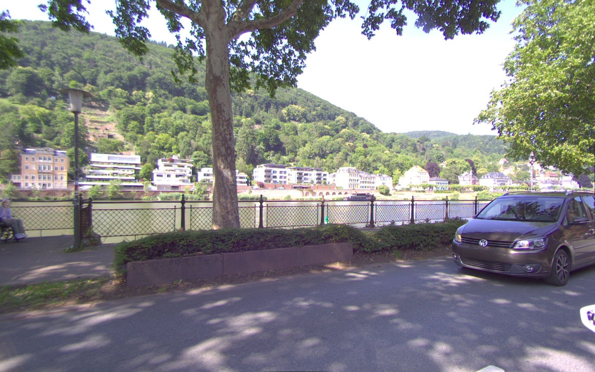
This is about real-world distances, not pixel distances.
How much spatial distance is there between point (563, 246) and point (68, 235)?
12058 mm

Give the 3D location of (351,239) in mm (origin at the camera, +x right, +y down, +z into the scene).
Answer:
(1203, 1125, 7030)

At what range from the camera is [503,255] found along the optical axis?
18.3 ft

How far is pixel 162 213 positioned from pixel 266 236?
170 inches

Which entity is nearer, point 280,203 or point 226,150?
point 226,150

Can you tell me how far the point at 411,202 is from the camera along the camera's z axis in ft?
46.0

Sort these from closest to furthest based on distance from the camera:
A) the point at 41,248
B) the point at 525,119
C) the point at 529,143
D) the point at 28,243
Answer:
the point at 41,248 < the point at 28,243 < the point at 525,119 < the point at 529,143

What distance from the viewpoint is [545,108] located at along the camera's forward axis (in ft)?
68.1

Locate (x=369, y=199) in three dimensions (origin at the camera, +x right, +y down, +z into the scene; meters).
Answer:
(2.93, 0.46, 12.73)

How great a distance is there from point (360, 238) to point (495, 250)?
266cm

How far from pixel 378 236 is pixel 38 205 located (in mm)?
10237

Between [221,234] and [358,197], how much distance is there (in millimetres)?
7897

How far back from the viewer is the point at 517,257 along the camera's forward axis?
5.43 m

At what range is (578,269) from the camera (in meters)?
6.25

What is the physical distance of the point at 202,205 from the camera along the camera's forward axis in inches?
367

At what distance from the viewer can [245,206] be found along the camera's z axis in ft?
32.9

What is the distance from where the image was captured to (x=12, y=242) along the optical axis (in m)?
7.86

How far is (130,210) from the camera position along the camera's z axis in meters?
8.39

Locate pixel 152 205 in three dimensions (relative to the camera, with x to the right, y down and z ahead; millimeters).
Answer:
(-4165, 478, 8655)

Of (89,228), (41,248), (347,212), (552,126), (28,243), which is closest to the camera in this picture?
(41,248)

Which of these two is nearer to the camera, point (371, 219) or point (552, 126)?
point (371, 219)

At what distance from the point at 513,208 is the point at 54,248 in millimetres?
11098
